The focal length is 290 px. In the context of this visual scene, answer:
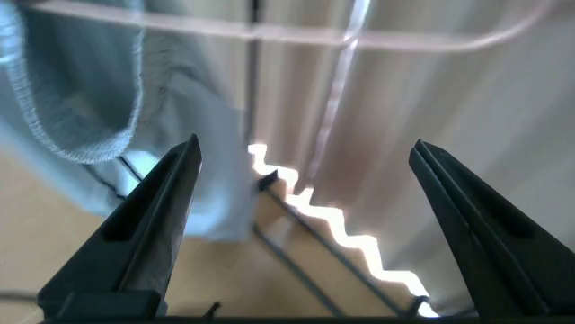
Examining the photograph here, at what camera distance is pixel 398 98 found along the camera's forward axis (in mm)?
695

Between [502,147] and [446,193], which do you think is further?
[502,147]

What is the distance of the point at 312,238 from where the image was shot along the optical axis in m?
1.178

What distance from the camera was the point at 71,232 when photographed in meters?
1.158

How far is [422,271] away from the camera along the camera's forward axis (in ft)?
3.384

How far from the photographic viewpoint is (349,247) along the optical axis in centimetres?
116.7

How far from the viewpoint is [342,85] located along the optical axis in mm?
787

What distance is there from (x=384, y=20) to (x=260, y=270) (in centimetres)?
90.3

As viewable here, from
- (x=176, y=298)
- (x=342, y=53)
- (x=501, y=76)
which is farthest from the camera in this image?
(x=176, y=298)

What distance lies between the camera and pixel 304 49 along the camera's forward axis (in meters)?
0.870

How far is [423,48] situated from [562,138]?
0.296m

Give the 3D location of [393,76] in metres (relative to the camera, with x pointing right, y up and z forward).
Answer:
(0.252, 0.205, 0.696)

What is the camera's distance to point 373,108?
0.794 metres

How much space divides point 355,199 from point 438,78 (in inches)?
20.49

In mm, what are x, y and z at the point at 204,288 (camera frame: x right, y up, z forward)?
(-298, -449, 1036)

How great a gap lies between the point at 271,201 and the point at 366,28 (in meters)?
0.816

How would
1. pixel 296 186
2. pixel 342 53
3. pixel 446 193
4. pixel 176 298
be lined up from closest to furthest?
pixel 446 193
pixel 342 53
pixel 176 298
pixel 296 186

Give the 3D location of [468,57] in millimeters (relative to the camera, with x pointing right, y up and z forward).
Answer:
(348, 203, 556)

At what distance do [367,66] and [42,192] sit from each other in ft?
4.675

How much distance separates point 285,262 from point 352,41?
31.78 inches

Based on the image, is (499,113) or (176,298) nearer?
(499,113)

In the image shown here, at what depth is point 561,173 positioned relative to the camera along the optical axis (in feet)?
1.815

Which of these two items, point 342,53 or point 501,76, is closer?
point 501,76
